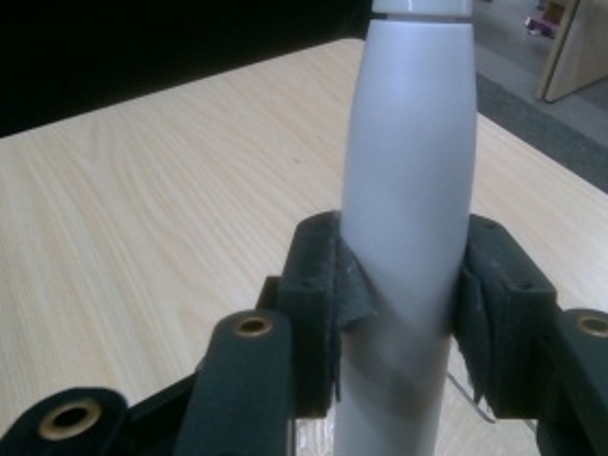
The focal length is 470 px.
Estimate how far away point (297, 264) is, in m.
0.081
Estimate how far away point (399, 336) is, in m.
0.091
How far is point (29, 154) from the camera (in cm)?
44.3
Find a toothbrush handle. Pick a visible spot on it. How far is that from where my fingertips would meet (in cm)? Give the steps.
Where the fingertips would meet: pixel (389, 245), depth: about 11.2 cm
Toothbrush handle: pixel (410, 186), depth: about 8.3 cm
Forward = object depth - fingertip depth = 8.3 - 11.2 = -2.9 cm
Right of the fingertips: about 0.1 cm
Down from the fingertips: about -1.2 cm
Total distance = sqrt(forward^2 + right^2 + down^2) = sqrt((-2.9)^2 + 0.1^2 + (-1.2)^2) = 3.1 cm
